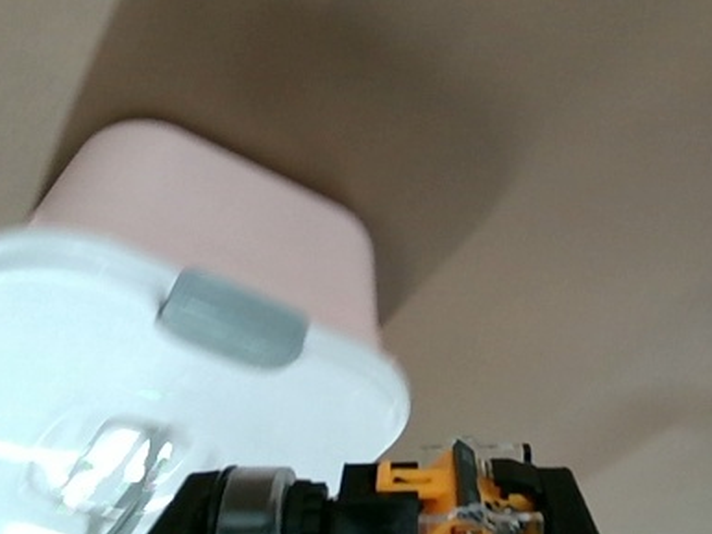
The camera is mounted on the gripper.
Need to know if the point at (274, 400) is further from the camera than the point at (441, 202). no
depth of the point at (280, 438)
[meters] 0.401 m
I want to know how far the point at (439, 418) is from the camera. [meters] 0.651 m
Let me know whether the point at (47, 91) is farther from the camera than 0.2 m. yes
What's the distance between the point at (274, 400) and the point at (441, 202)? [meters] 0.177 m
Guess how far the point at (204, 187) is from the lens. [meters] 0.411 m
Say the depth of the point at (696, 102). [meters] 0.404 m
